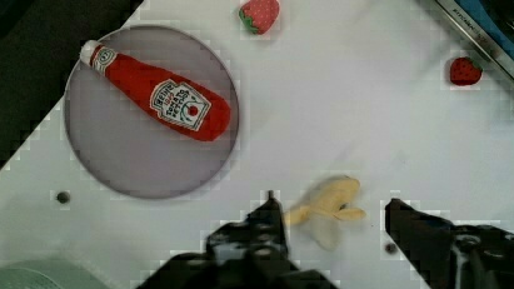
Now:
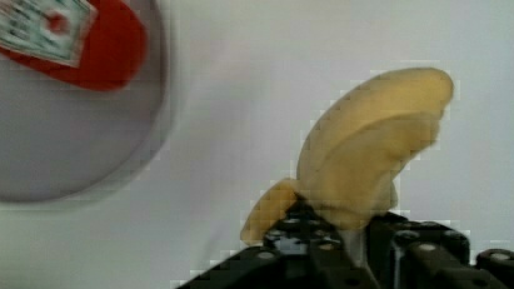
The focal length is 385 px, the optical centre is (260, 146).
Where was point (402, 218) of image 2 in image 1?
on the gripper
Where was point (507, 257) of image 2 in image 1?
on the gripper
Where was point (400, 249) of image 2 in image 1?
on the gripper
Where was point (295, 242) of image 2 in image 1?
on the gripper
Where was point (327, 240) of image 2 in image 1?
on the gripper
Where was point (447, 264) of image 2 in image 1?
on the gripper
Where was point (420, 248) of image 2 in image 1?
on the gripper
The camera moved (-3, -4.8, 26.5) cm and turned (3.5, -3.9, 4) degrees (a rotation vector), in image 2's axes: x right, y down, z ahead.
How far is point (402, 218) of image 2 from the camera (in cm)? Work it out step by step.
In image 1: it moves with the camera, so can't triangulate
Depth: about 14.3 cm
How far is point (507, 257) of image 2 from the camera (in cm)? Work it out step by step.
In image 1: it moves with the camera, so can't triangulate
Depth: about 11.2 cm
